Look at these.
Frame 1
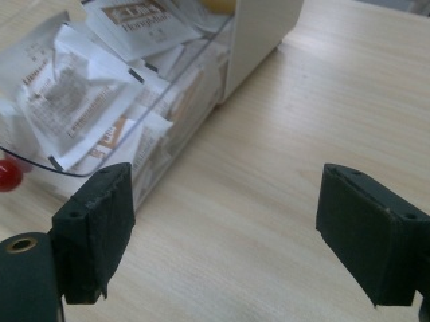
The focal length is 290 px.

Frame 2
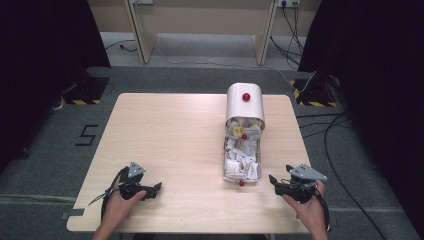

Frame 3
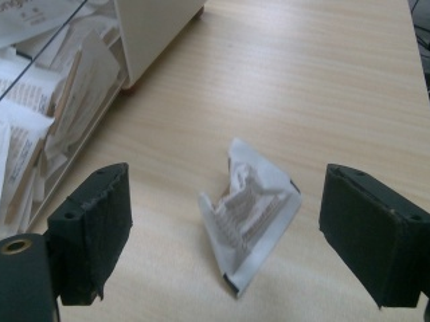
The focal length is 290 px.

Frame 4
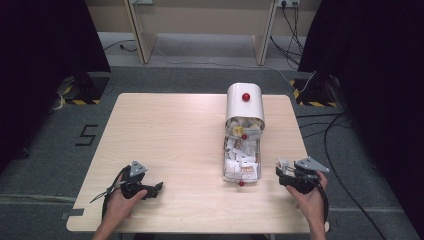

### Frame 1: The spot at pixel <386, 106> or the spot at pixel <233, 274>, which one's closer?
spot at pixel <233, 274>

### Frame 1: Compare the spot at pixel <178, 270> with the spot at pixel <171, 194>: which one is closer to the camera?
spot at pixel <178, 270>

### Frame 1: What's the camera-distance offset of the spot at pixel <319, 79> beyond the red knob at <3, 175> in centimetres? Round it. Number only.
14

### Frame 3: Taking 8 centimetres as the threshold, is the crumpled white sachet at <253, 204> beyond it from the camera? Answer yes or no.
Yes

